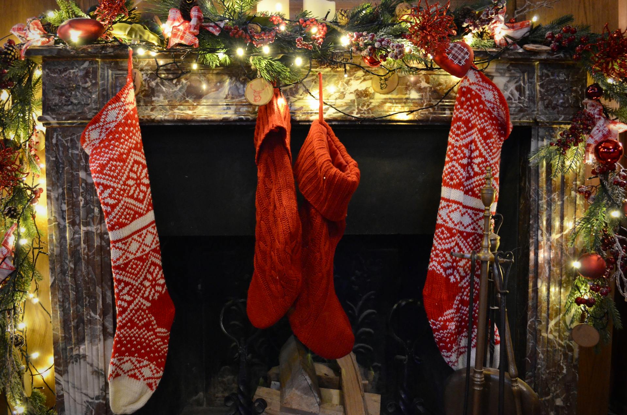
1. At what distance from the camera does point 626,189 appear? Tell me briefly.
Point 626,189 sits 1015 mm from the camera.
2. What's the z-distance of the glossy red ornament ball seen at 80,31 from the camera? Use a full sentence.
The camera sees the glossy red ornament ball seen at 80,31 at a depth of 974 mm.
3. The stocking hanging loop seen at 320,96 is how far from the camera? Use a full sentence.
The stocking hanging loop seen at 320,96 lies at roughly 1018 mm from the camera.
